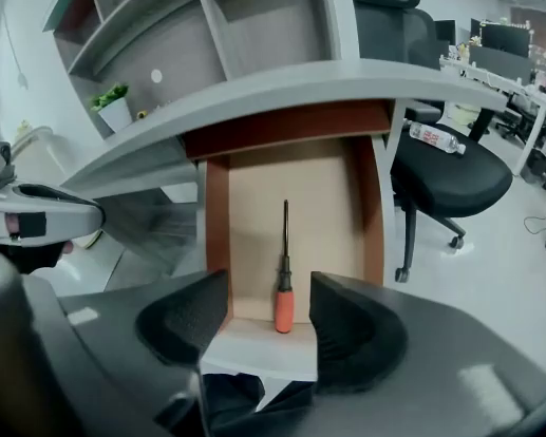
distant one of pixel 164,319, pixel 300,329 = pixel 300,329
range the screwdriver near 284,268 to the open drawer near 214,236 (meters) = 0.09
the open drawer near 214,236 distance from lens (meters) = 0.18
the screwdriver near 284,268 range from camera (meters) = 0.20
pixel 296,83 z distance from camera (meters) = 0.06
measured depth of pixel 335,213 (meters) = 0.19
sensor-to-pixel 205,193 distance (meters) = 0.17
